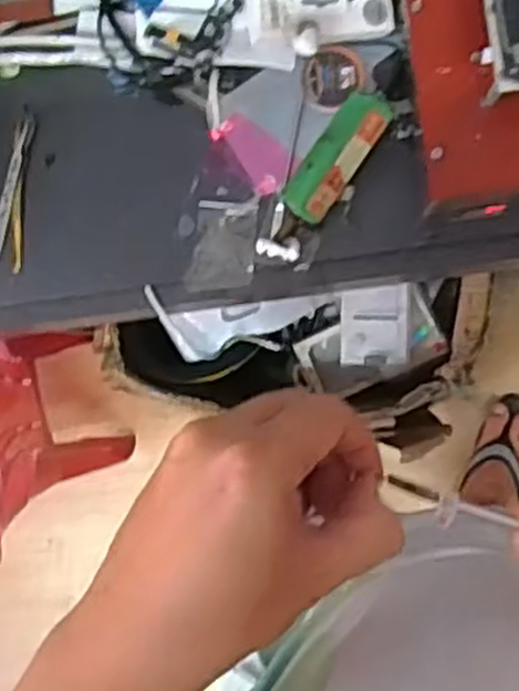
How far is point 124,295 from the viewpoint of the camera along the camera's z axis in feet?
2.229

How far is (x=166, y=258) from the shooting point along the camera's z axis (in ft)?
2.201

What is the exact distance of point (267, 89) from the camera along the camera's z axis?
2.093ft

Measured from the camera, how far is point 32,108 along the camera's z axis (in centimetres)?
64.8

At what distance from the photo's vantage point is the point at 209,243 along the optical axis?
644 millimetres

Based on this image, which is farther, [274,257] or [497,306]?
[497,306]

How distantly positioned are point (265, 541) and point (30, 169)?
45.1 centimetres

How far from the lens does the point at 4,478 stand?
92.2 cm

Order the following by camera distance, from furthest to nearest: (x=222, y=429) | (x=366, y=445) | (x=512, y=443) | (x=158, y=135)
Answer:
(x=512, y=443) → (x=158, y=135) → (x=366, y=445) → (x=222, y=429)

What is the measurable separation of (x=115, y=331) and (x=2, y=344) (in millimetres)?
163

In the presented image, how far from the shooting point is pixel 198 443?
316mm

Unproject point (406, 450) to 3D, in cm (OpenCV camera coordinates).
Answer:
(20.1, 14.4, 115.3)

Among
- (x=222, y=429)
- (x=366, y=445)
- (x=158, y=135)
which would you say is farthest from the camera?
(x=158, y=135)

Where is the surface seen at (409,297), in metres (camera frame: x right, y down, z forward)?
(0.219, -0.070, 1.220)

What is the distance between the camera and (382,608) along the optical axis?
0.385 meters

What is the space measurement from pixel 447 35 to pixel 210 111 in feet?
0.582

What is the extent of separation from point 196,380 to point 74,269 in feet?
1.674

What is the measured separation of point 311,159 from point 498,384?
0.909 m

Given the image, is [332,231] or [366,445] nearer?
[366,445]

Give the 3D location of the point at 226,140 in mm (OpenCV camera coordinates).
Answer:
(-26, -157, 635)

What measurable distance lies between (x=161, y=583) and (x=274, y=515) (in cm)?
5.0

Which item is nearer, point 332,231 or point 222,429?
point 222,429

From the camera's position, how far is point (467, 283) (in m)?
1.115
